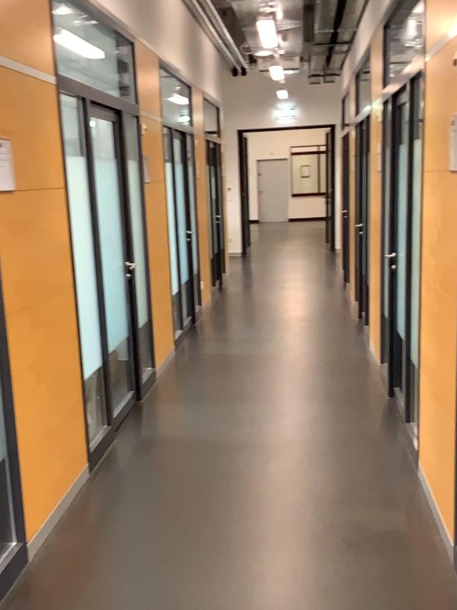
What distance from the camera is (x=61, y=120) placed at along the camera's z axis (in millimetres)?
4599

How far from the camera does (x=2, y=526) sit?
11.2ft

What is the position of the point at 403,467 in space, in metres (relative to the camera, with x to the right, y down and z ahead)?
(0.95, 0.88, 4.51)

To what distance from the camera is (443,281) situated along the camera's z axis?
10.9 feet

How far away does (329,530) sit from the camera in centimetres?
374

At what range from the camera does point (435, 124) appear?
333 centimetres

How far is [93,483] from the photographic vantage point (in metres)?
4.43

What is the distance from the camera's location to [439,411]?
133 inches

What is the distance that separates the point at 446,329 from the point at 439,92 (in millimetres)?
917

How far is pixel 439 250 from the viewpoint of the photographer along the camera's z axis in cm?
336

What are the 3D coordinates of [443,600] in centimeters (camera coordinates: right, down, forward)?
(80, 111, 308)

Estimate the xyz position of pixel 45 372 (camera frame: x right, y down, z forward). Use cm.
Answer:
(-88, 33, 400)

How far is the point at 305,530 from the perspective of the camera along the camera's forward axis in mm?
3753
